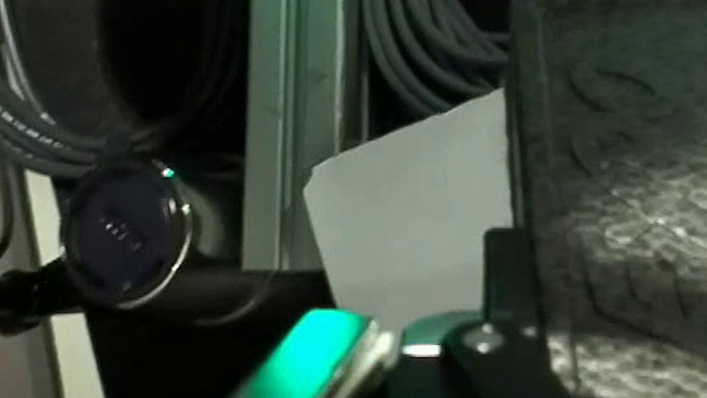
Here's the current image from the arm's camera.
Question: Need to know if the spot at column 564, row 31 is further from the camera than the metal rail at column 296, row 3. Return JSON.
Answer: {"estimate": false}

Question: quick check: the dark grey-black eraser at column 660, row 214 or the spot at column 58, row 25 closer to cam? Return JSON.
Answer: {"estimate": "dark grey-black eraser at column 660, row 214"}

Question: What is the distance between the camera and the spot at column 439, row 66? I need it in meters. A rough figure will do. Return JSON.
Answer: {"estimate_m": 0.37}

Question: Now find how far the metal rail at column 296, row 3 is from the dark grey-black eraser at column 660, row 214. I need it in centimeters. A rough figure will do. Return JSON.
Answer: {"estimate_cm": 26}

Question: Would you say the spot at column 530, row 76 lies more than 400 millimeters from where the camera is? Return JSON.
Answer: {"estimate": false}

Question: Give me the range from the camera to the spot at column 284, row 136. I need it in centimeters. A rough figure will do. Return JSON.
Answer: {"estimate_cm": 39}

